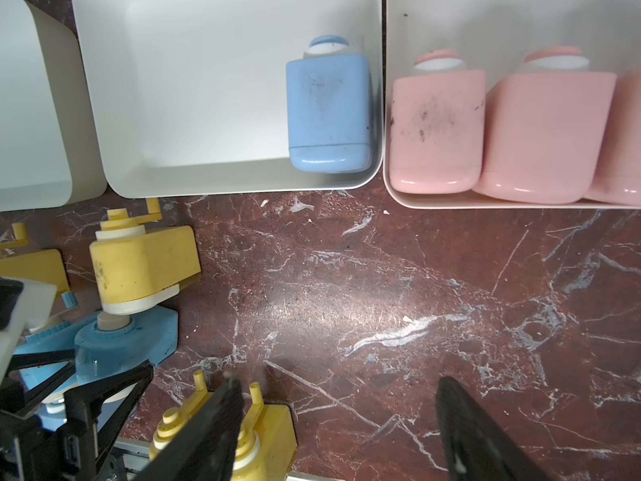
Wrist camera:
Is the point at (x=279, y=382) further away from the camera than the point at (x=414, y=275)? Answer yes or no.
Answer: Yes.
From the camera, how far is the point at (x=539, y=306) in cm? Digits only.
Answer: 22.6
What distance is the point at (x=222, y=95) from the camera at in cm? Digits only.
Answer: 26.8
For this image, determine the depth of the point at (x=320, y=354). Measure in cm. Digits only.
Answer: 29.7
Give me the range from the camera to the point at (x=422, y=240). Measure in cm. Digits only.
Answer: 24.4
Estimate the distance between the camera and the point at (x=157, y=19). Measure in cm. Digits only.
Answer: 27.1
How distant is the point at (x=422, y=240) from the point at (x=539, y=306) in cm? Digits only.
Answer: 11.4
